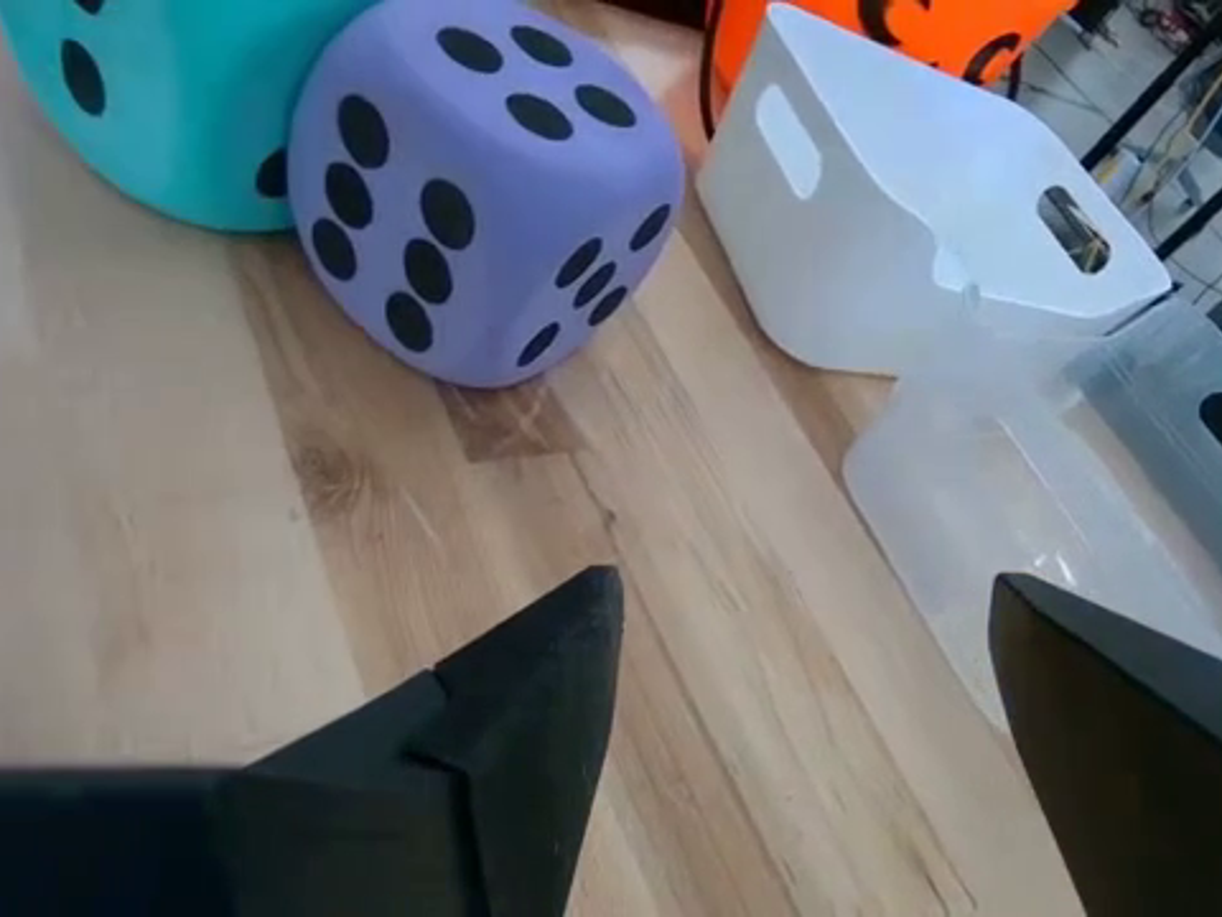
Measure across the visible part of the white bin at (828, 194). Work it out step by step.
Actual size ≈ 19.9 cm
Edge pixels: (714, 148), (1118, 323)
Size in the image = sqrt((1118 - 714)^2 + (323 - 148)^2) = 440 px
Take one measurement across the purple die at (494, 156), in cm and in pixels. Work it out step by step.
Actual size ≈ 10.1 cm
Edge pixels: (343, 308), (599, 52)
Size in the image = sqrt((599 - 343)^2 + (308 - 52)^2) = 362 px
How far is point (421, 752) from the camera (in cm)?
6.0
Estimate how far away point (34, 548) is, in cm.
16.4
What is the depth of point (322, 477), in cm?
20.4
